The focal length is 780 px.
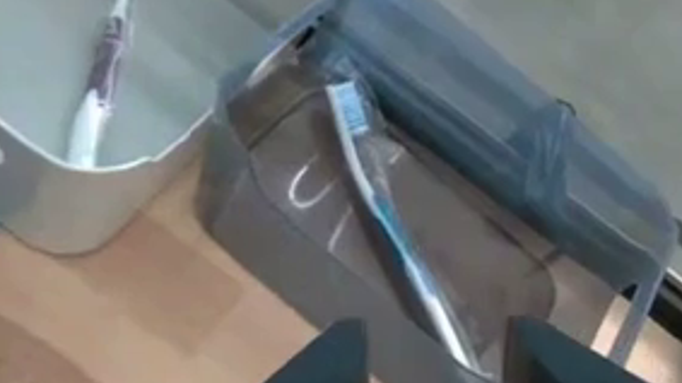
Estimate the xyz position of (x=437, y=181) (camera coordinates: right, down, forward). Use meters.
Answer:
(0.053, -0.005, 0.425)

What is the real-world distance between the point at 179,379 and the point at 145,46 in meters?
0.170

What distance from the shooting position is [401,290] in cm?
37.4

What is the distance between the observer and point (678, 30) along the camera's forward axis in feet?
7.725

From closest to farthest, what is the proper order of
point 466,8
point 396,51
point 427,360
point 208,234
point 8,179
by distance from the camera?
point 8,179 → point 427,360 → point 208,234 → point 396,51 → point 466,8

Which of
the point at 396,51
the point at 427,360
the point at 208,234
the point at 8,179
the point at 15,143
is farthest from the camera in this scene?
the point at 396,51

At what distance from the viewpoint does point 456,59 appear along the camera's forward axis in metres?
0.385

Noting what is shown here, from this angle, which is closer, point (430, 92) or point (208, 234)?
point (208, 234)

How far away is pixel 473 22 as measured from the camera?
1.998m

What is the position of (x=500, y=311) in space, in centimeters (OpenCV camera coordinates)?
(8.1, 6.1, 39.4)

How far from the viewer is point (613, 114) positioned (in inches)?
79.73

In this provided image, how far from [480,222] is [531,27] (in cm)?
177.6

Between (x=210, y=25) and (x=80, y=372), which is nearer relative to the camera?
(x=80, y=372)

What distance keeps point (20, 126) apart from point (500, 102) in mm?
224

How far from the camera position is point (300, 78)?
41.4 cm

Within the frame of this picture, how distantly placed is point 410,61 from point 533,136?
2.91 inches

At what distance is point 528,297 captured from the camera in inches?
16.01

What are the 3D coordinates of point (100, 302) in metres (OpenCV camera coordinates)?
(-0.098, 0.046, 0.325)

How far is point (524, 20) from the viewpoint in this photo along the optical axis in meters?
2.083

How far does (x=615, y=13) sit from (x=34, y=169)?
88.62 inches

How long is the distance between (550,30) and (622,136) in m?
0.354

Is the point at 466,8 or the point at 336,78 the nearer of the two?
the point at 336,78

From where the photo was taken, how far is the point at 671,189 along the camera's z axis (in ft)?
6.425
